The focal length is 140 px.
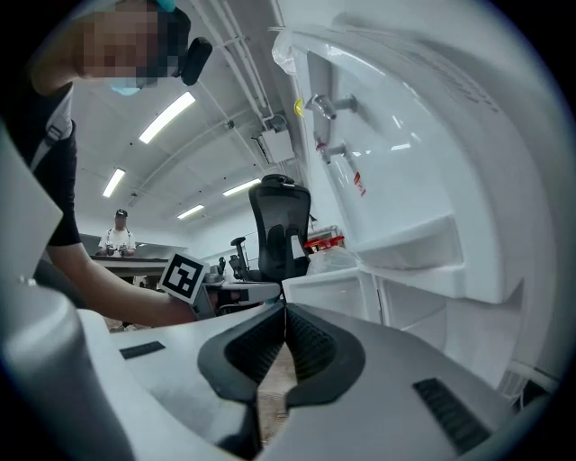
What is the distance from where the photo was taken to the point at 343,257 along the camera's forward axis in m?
0.59

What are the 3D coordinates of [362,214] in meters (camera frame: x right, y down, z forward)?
(0.155, -0.045, 0.264)

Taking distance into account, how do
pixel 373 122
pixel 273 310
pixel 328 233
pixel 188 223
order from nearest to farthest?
pixel 273 310, pixel 373 122, pixel 328 233, pixel 188 223

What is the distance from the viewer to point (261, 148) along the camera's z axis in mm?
2537

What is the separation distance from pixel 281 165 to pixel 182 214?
3.58 meters

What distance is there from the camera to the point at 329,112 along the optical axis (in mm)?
150

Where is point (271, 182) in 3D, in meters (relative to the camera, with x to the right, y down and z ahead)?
(-0.111, -0.357, 0.862)

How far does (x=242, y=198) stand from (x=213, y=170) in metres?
1.48

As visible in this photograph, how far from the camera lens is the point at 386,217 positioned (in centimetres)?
17.9

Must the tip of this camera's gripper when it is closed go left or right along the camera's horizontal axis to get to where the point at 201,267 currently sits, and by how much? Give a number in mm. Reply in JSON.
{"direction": "left", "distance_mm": 119}

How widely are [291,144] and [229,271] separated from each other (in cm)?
422.3

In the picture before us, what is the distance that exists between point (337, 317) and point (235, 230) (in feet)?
16.15

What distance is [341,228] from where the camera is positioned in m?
1.53

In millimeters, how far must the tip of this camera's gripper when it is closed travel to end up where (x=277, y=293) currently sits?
125

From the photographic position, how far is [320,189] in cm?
212.6

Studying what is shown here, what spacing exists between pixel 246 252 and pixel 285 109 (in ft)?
12.84

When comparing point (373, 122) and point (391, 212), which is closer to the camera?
point (373, 122)

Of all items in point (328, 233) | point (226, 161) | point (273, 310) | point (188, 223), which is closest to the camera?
point (273, 310)

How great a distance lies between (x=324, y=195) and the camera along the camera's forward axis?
196.3 cm

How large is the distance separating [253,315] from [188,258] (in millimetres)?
154

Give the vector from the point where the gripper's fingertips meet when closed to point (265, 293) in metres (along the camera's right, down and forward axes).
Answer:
(-0.030, 0.040, 0.107)

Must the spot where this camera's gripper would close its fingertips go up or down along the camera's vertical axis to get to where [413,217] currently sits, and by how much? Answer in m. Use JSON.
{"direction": "up", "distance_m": 0.074}

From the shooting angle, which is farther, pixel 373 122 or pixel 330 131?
pixel 330 131

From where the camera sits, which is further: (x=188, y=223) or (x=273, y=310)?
(x=188, y=223)

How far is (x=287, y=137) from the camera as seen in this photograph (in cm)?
235.4

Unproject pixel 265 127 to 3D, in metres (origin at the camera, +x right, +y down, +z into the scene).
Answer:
(-0.413, -1.948, 2.041)

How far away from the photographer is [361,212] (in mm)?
265
